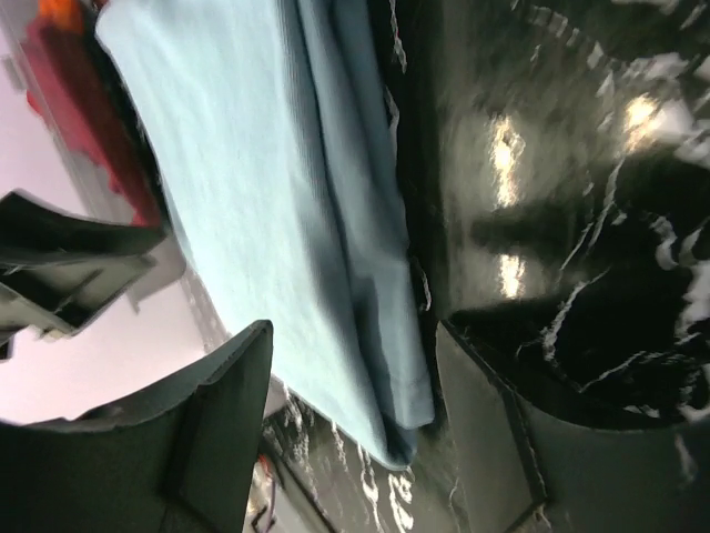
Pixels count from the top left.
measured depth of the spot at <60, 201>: 755 millimetres
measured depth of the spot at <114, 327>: 851 millimetres
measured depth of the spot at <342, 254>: 151 millimetres
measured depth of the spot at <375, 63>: 123 millimetres
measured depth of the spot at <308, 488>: 526 millimetres
